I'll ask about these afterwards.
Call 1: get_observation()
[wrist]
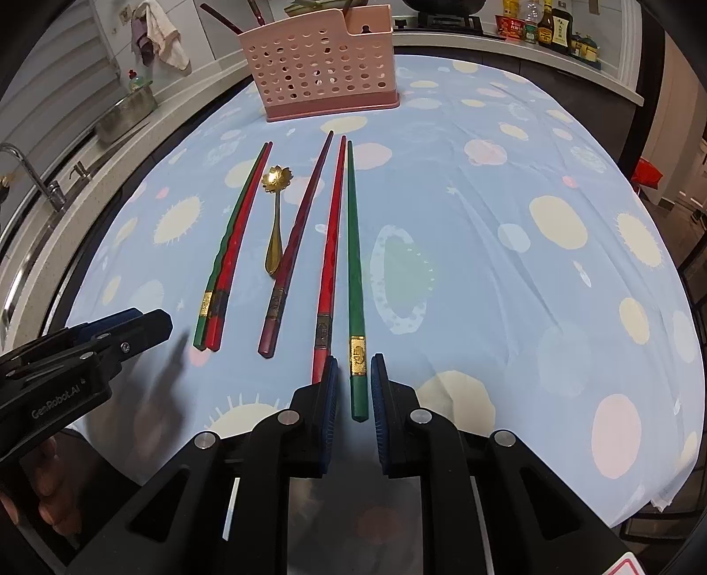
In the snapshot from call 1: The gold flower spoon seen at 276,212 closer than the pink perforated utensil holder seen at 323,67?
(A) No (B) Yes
B
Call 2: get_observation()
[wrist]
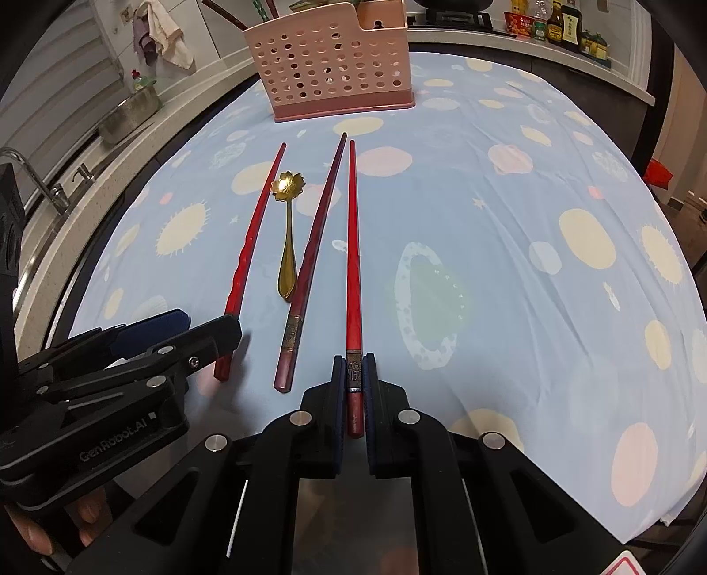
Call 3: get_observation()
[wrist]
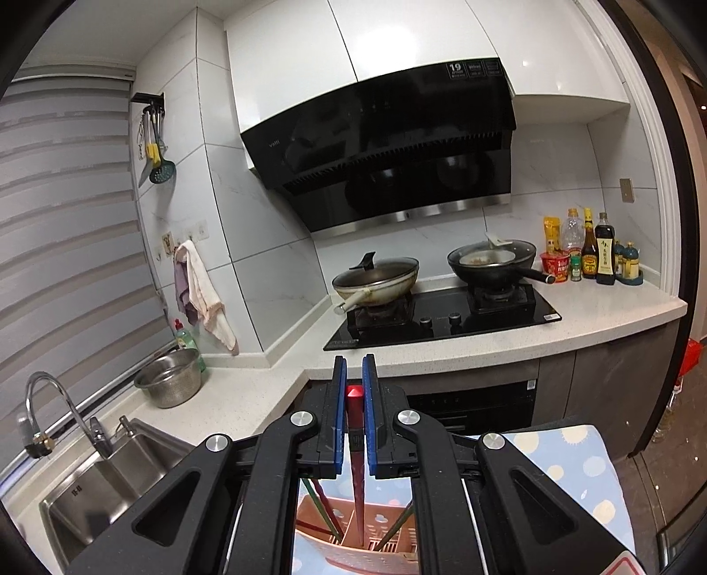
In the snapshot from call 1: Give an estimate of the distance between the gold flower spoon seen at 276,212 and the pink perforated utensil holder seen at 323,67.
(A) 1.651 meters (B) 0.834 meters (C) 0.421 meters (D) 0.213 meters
D
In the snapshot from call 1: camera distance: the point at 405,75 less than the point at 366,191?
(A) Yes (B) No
B
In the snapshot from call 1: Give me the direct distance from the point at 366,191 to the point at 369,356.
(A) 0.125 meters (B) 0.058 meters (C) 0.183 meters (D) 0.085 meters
A
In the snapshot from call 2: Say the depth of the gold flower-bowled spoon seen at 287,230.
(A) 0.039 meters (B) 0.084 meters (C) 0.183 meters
C
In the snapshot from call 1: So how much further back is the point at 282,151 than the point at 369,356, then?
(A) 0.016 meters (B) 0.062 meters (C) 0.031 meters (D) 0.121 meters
D
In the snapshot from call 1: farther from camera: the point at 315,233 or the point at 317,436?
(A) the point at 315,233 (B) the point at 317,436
A
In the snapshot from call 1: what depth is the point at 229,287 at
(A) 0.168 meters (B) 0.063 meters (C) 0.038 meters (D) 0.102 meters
A
